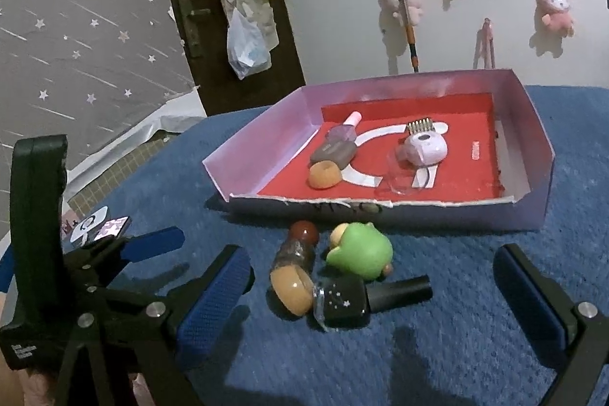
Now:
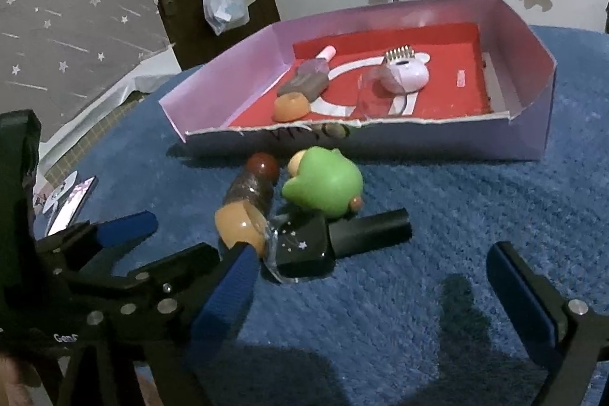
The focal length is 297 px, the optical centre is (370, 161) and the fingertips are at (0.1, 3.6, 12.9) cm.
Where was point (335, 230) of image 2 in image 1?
[371, 292]
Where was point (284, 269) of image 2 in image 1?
[328, 321]
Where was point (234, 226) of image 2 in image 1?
[287, 286]
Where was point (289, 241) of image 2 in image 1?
[335, 300]
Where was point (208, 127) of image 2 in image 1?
[251, 191]
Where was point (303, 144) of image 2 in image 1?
[340, 216]
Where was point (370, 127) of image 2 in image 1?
[400, 207]
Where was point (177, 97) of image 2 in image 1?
[218, 157]
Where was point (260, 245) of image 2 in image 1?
[310, 301]
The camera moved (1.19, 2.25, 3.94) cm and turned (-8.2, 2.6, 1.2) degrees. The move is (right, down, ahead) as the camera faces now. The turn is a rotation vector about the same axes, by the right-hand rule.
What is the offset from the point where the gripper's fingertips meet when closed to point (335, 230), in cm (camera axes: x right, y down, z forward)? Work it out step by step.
In image 1: (371, 292)
Lens distortion: small
With the camera's turn undone = (371, 292) rotated by (8.2, -2.6, -1.2) degrees = (360, 244)
Parallax in x = 360 - 335 = 25 px
Pixels from centre = 360 - 370 = -10 px
Depth = (focal length · move right - pixels from centre · move ahead) / parallax = (297 · 1.19 - (-10) · 3.94) / 25 = (353.43 - (-39.4)) / 25 = 392.83 / 25 = 15.7 cm
Right of the camera = (x - centre x) · depth / focal length = (335 - 370) · 15.7 / 297 = -1.9 cm
Down from the camera = (y - centre y) · depth / focal length = (230 - 161) · 15.7 / 297 = 3.6 cm
Offset = (right, down, depth) - fingertips = (-1.9, 3.6, 15.7) - (0.1, 3.6, 12.9) = (-2.0, 0.0, 2.8) cm
Between the fingers? no
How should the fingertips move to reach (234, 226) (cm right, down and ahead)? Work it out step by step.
In image 1: (287, 286)
Lens distortion: too large to triangulate
Depth ≈ 14.2 cm
Right of the camera ≈ -7.2 cm
Down from the camera ≈ 3.4 cm
Offset = (right, down, depth) - fingertips = (-7.2, 3.4, 14.2) - (0.1, 3.6, 12.9) = (-7.3, -0.2, 1.3) cm
Between the fingers? no
